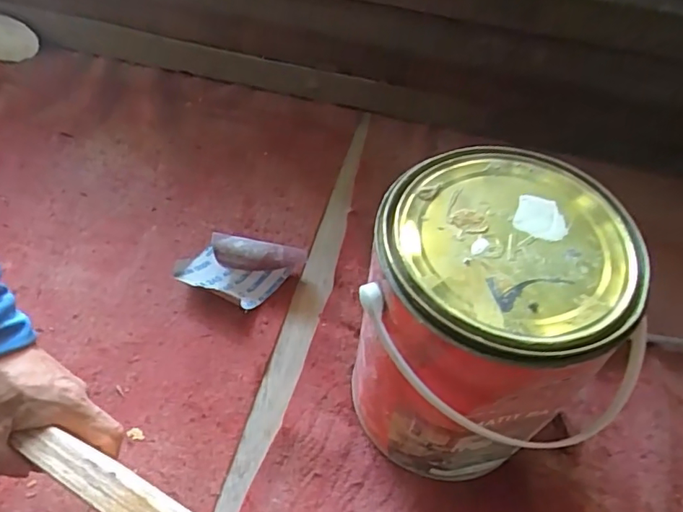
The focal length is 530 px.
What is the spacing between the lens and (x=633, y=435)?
52.0 centimetres

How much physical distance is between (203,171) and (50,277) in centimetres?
22.3

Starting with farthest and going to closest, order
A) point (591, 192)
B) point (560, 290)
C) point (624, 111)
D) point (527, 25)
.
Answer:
1. point (624, 111)
2. point (527, 25)
3. point (591, 192)
4. point (560, 290)

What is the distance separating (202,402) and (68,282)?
216 mm

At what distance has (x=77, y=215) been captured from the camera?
2.127 feet

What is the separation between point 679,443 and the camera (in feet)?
1.707

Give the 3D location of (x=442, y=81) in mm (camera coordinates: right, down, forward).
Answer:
(137, -237, 723)

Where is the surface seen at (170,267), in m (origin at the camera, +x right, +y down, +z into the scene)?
(-0.193, 0.013, 0.602)

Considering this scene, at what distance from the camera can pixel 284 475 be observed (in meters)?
0.480

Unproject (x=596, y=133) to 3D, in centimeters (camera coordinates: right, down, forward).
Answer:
(36.5, -17.6, 76.3)

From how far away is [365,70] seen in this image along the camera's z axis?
0.757 meters

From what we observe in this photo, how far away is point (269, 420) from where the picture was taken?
0.515m

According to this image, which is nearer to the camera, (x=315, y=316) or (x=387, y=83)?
(x=315, y=316)

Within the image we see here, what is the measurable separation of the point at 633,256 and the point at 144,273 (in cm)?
48.7

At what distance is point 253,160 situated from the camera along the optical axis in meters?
0.739

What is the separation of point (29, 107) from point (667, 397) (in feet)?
2.915

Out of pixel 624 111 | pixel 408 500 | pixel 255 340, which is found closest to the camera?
pixel 408 500

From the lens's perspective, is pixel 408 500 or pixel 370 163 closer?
pixel 408 500

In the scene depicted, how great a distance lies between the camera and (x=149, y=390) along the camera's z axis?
52.2 centimetres

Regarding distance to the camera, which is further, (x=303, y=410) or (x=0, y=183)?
(x=0, y=183)

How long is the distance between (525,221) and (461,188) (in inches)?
1.93

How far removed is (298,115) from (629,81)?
1.503ft

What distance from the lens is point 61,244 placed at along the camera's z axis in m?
0.620
